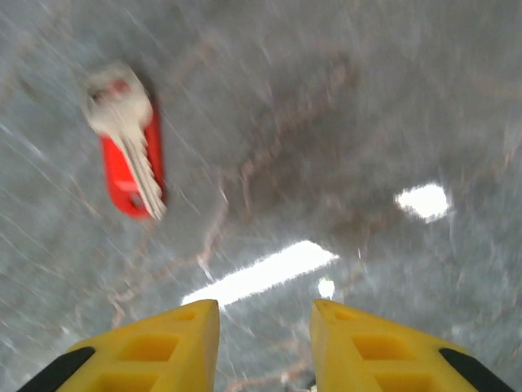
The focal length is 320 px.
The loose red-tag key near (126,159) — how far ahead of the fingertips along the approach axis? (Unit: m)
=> ~0.039 m
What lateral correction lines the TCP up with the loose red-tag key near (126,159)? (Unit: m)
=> 0.049 m to the left
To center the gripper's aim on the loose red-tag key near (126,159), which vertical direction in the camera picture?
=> up
